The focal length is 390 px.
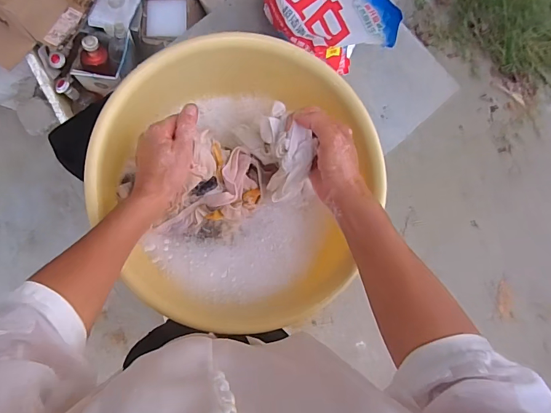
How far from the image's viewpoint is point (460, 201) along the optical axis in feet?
5.527

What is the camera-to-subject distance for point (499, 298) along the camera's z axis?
5.557ft

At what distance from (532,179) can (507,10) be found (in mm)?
704

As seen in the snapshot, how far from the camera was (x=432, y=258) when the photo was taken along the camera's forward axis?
1668 mm

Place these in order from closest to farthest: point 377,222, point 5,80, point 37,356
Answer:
point 37,356 < point 377,222 < point 5,80

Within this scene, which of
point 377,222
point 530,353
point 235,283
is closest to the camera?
point 377,222

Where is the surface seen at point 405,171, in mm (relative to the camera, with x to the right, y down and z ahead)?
(527, -149, 1670)

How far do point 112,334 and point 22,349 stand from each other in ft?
3.861

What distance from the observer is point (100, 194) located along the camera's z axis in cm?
46.4

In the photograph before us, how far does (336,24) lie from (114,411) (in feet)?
2.882

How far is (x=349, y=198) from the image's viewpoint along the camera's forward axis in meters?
0.451

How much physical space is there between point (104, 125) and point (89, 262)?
181mm

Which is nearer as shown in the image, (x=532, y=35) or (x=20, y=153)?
(x=20, y=153)

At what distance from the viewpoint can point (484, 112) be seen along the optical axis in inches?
68.02

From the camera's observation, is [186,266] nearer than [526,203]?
Yes

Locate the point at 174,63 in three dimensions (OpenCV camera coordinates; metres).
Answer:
(-0.145, -0.203, 0.529)

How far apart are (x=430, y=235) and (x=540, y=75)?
2.817 feet

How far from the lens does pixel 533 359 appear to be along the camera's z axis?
1.878 m

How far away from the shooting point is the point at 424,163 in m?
1.669

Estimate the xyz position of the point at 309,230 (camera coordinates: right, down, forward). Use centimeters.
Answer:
(4.8, 3.6, 59.2)

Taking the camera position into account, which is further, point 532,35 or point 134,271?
point 532,35

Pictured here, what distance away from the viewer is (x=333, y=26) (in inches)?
35.04

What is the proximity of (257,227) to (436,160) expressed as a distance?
4.326ft
